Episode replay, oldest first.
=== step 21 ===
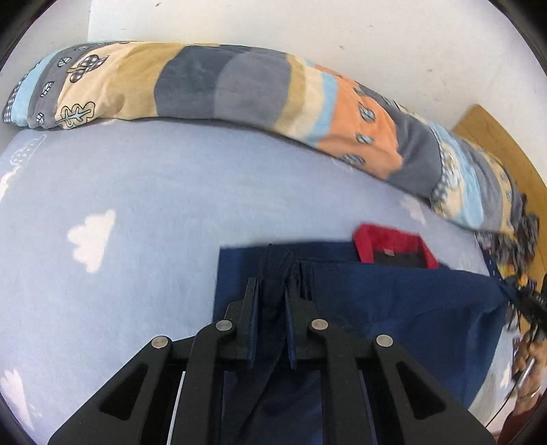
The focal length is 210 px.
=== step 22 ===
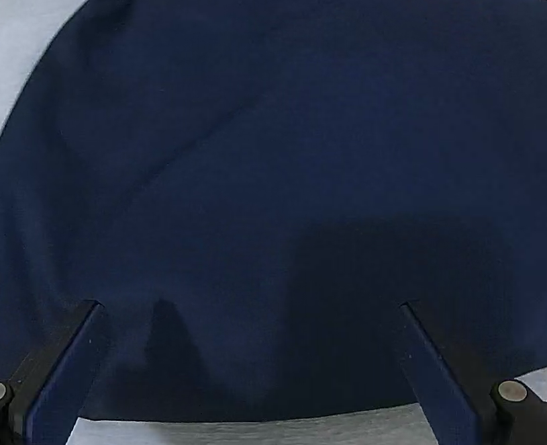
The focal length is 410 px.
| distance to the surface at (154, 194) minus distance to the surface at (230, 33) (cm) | -5.5 |
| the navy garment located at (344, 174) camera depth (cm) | 18.0 |
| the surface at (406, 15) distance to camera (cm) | 24.5 |
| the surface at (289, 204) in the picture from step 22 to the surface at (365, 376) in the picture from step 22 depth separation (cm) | 2.9 |
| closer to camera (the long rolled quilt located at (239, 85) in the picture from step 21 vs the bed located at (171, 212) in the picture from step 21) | bed |
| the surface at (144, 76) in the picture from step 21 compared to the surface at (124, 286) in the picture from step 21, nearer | surface at (124, 286) in the picture from step 21 |
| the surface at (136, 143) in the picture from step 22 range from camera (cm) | 18.8 |
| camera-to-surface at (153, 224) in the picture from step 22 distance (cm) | 16.9 |
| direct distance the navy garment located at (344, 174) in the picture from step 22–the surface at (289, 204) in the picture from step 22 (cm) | 2.9 |
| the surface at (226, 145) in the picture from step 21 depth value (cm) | 32.8 |
